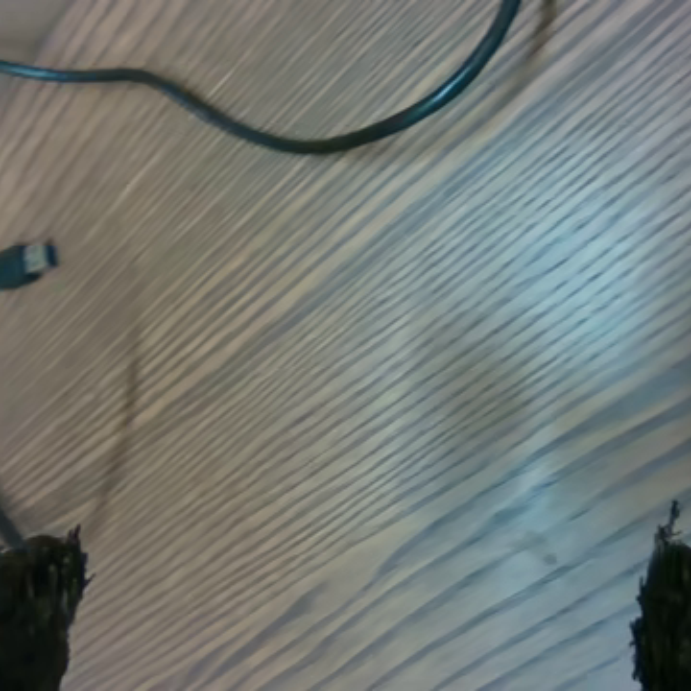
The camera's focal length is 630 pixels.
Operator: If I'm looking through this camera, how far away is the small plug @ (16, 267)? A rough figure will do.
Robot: Its depth is about 282 mm.
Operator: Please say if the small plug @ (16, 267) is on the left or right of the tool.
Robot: From what I can see, left.
